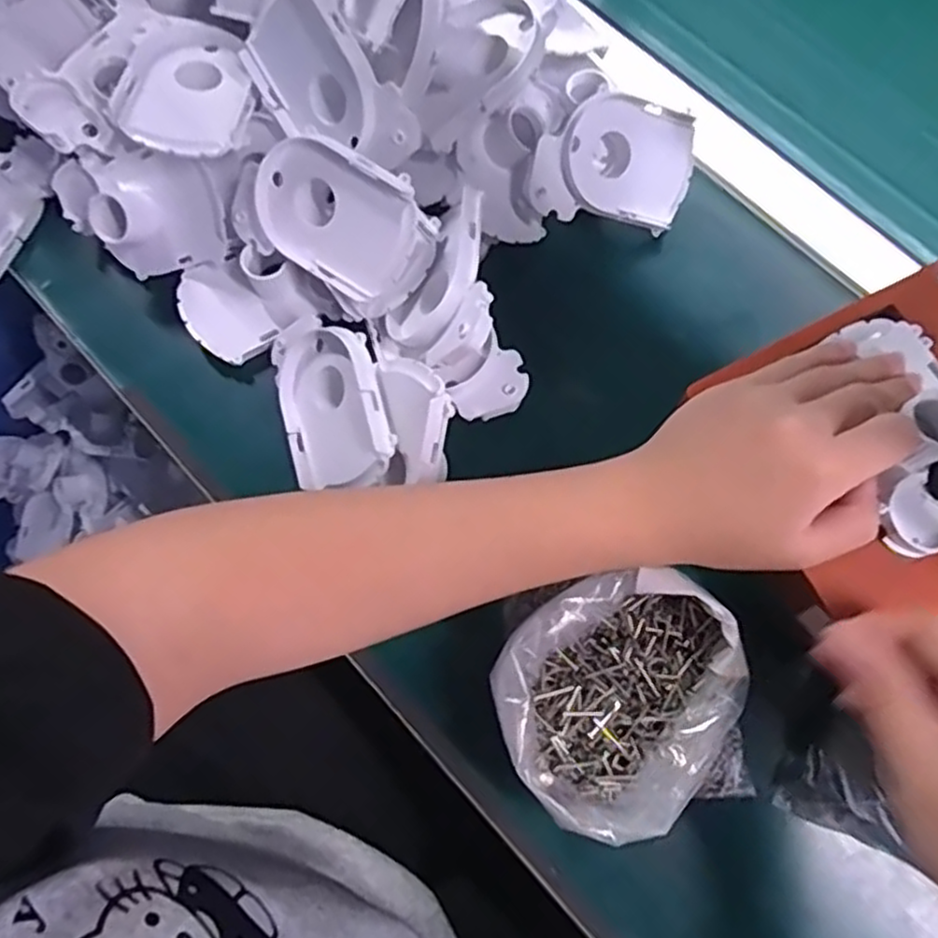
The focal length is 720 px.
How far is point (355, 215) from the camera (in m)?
0.364
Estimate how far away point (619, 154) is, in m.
0.406
